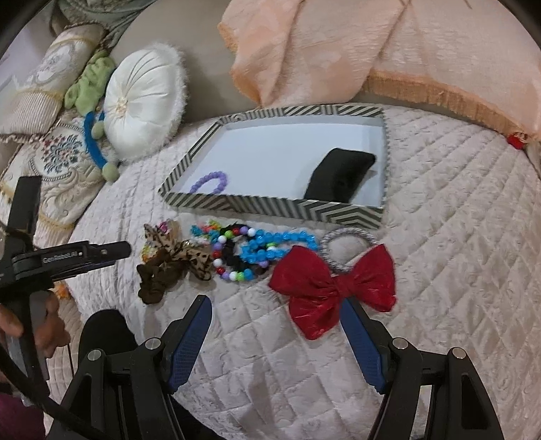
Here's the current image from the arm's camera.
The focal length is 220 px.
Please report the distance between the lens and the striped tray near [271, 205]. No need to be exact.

The striped tray near [271, 205] sits about 245 mm away.

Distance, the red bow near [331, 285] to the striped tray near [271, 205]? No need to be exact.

The distance is about 115 mm.

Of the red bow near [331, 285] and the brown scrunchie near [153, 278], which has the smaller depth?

The red bow, I think.

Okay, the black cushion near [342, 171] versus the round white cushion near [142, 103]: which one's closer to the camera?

The black cushion.

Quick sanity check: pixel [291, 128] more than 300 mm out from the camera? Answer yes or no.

Yes

